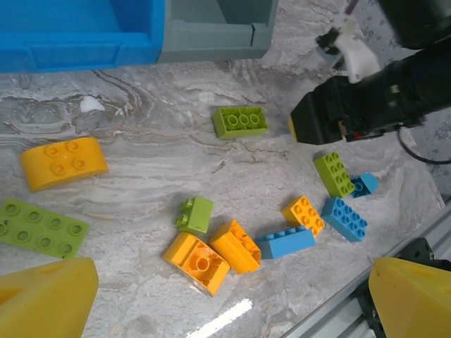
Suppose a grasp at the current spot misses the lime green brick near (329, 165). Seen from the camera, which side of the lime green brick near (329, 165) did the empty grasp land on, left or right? left
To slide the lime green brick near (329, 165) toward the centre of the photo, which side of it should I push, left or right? right
